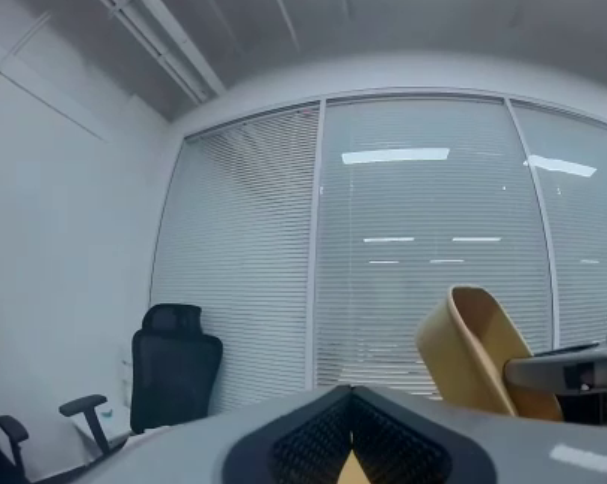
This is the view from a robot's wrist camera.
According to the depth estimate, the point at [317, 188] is 45 inches from the camera.
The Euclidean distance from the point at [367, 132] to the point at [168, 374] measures 64 inches.
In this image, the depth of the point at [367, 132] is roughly 46 inches.
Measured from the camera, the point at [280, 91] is 60 inches away.
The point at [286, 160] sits 51 inches from the camera.
